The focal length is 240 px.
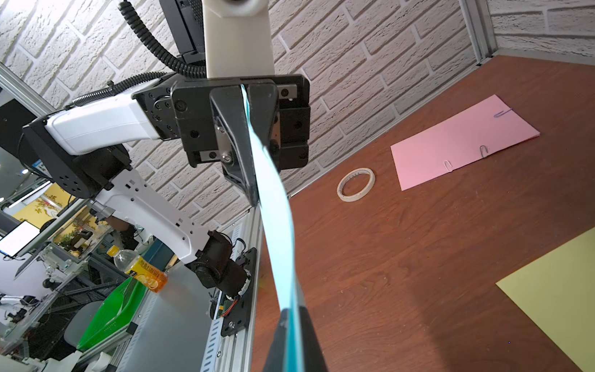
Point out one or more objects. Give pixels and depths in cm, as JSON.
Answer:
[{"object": "pink paper sheet", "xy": [460, 140], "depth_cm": 45.6}]

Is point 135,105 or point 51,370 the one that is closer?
point 135,105

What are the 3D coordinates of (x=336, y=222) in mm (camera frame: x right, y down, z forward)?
(82, 72, 519)

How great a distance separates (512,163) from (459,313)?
0.754 ft

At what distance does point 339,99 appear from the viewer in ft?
2.213

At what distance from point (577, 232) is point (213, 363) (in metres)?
0.574

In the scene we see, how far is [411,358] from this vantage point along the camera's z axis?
0.282 metres

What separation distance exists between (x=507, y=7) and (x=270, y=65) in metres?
0.611

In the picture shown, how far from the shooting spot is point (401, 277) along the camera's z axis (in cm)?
35.2

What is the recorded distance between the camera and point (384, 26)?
595 mm

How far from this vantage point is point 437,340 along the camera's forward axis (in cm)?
27.8

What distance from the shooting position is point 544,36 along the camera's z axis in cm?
46.6

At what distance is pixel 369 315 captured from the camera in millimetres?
345

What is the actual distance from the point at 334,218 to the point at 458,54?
20.32 inches

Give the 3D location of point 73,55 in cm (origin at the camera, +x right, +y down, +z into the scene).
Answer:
(-56.4, -30.7, 60.5)

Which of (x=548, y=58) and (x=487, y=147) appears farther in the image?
(x=548, y=58)

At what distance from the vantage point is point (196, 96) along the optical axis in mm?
178

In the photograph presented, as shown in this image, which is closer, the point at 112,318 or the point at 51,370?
the point at 51,370
